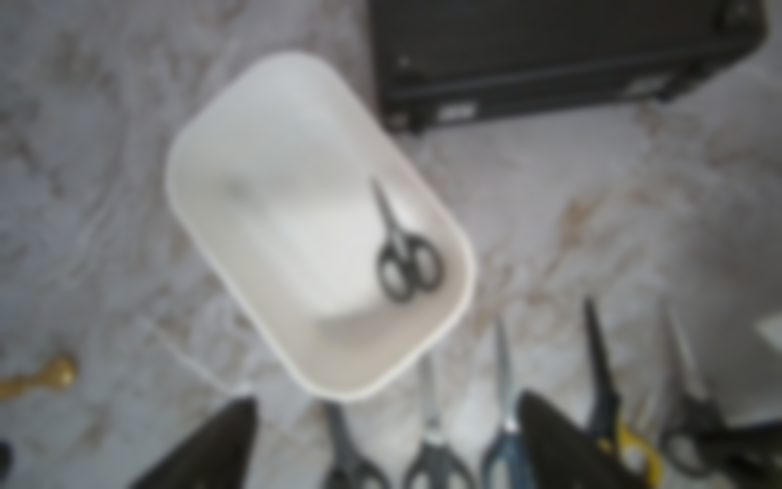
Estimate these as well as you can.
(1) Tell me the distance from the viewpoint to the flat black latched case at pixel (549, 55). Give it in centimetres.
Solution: 21.0
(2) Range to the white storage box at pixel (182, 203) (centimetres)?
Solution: 21.9
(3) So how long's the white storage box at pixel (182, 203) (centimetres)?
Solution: 24.9
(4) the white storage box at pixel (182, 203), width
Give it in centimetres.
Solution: 16.4
